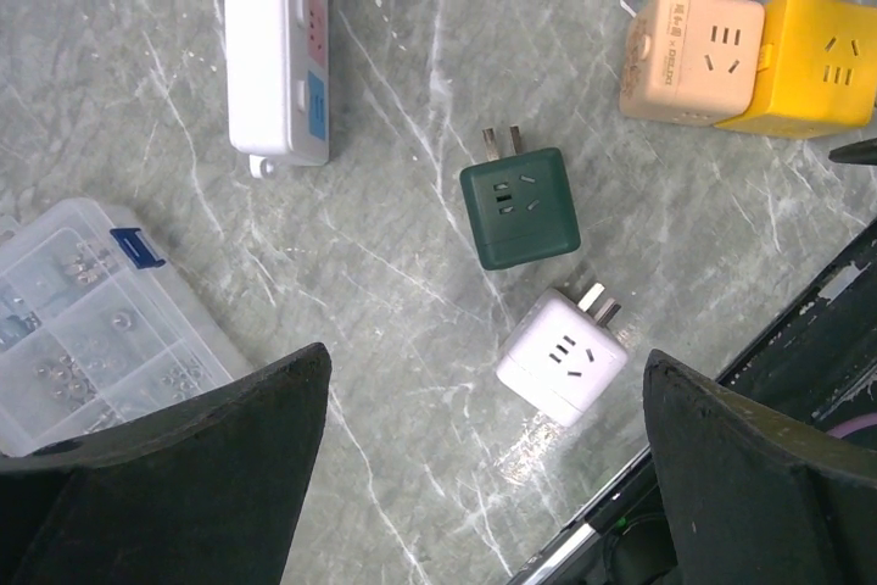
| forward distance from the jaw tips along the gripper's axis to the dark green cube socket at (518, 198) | 0.137 m |
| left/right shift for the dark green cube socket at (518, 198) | Right by 0.010 m |
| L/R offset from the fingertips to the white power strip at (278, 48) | Left by 0.106 m |
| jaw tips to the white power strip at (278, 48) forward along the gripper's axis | 0.169 m |
